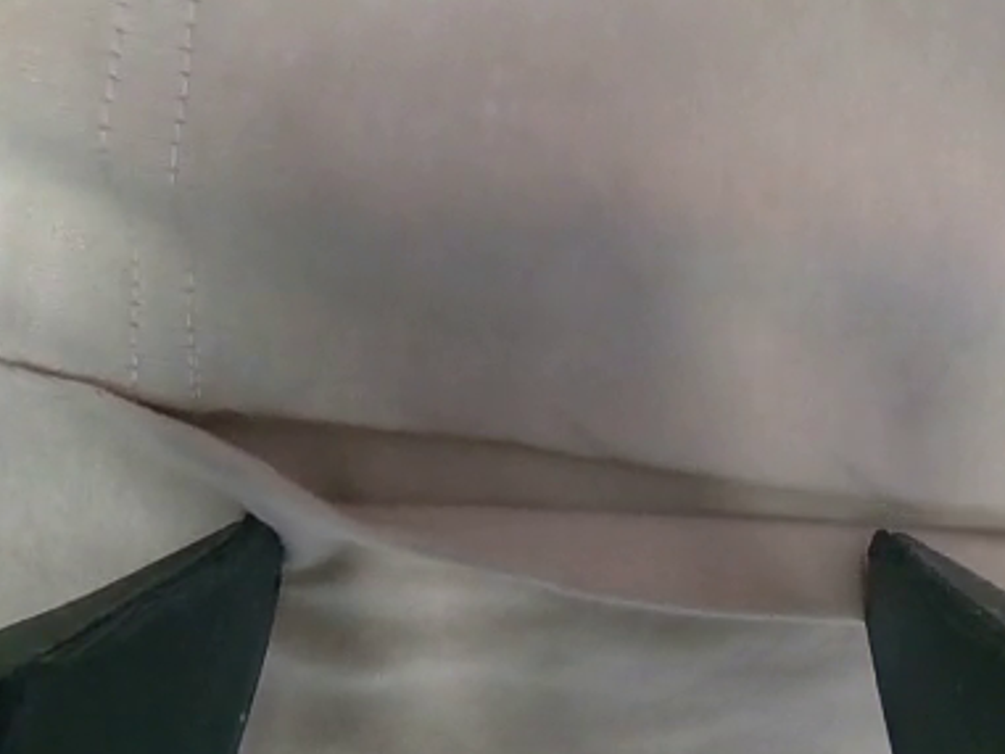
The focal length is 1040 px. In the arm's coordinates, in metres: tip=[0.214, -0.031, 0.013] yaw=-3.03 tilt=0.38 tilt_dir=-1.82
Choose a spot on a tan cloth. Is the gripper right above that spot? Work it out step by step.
Tan cloth: pixel (615, 196)
Where the gripper would land: (567, 548)
Gap right in the image ≈ 0.008 m
Gap up in the image ≈ 0.049 m
Image right, in the arm's axes = (cos(yaw), sin(yaw)) = (cos(-3.03), sin(-3.03)) = (-0.994, -0.111)
Image up, in the arm's axes = (-sin(yaw), cos(yaw)) = (0.111, -0.994)
Move = gap right × image right + gap up × image up = 0.008 × (-0.994, -0.111) + 0.049 × (0.111, -0.994) = (-0.003, -0.050) m
New position = tip + move = (0.214, -0.031) + (-0.003, -0.050) = (0.211, -0.081) m
Length of the move = √((-0.003)² + (-0.050)²) = 0.050 m
Lined up (within 0.02 m)? 0.050 ≥ 0.02, so no
